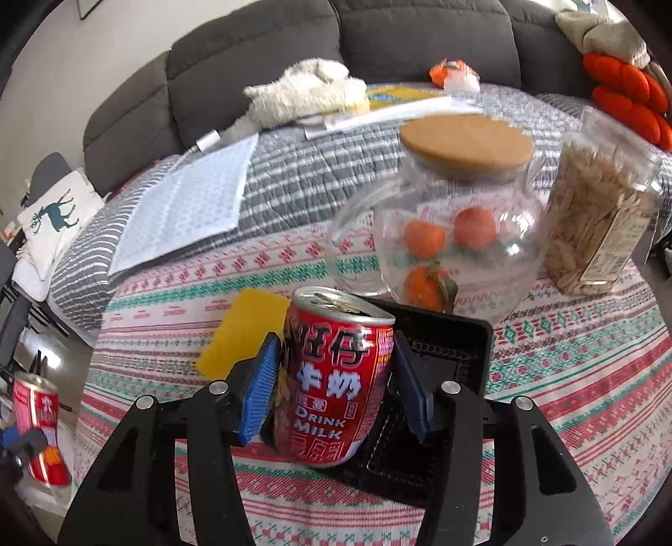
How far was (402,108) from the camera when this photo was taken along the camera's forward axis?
0.313 metres

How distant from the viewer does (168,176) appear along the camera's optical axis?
0.390m

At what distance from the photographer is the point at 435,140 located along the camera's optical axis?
4.51 inches

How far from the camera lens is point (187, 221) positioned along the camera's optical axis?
11.52 inches

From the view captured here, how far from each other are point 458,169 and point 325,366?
0.105m

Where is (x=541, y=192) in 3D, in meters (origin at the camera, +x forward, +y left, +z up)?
(0.232, -0.250, 0.100)

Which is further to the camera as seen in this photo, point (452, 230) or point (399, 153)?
point (399, 153)

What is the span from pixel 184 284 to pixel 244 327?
0.143 meters

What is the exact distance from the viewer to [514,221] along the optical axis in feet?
0.406

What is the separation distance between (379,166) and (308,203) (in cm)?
8.8

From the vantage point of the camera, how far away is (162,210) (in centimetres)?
33.1

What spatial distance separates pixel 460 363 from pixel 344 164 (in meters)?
0.227

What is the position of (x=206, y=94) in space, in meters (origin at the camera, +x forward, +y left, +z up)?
(0.547, 0.378, 0.522)

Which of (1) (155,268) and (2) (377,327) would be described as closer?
(2) (377,327)

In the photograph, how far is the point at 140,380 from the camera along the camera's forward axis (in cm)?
20.4

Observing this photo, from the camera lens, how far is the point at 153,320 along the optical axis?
252 millimetres

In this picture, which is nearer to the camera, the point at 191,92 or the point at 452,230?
the point at 452,230

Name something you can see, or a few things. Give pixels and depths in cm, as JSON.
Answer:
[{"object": "black tray", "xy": [454, 344], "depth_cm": 14.7}, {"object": "yellow sponge", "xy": [243, 328], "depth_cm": 18.3}]
